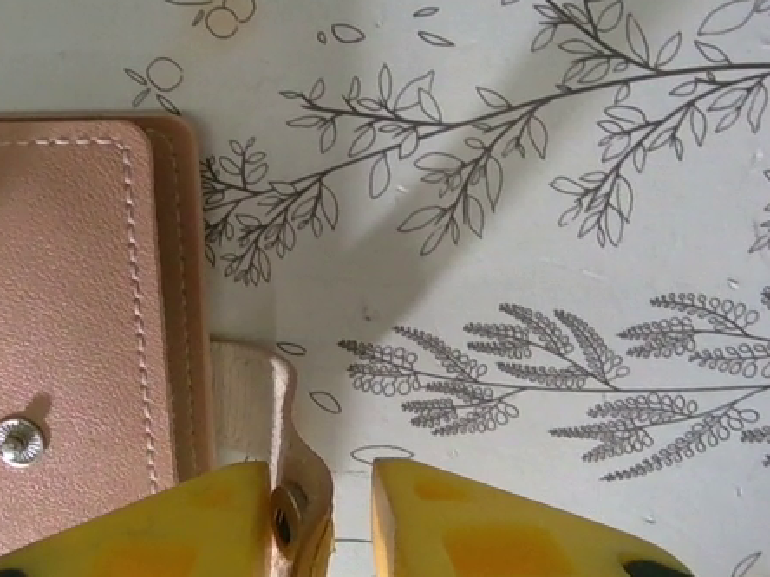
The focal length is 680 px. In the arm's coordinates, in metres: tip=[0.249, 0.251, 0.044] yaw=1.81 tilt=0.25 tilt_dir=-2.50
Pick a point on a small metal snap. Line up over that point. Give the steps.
Small metal snap: at (19, 440)
Where the gripper would land: (324, 493)
Offset right in the picture ≈ -0.052 m
Offset up in the picture ≈ -0.001 m
Picture right, in the arm's axes = (cos(yaw), sin(yaw)) = (cos(1.81), sin(1.81)) = (-0.237, 0.972)
Picture up, in the arm's axes = (-sin(yaw), cos(yaw)) = (-0.972, -0.237)
Move = offset right · picture right + offset up · picture up = -0.052 · (-0.237, 0.972) + (-0.001) · (-0.972, -0.237) = (0.013, -0.050) m
Target = tip + move = (0.249, 0.251) + (0.013, -0.050) = (0.262, 0.201) m
Length of the move = √(0.013² + (-0.050)²) = 0.052 m
Lined up before moving (within 0.02 m)? 0.052 ≥ 0.02, so no
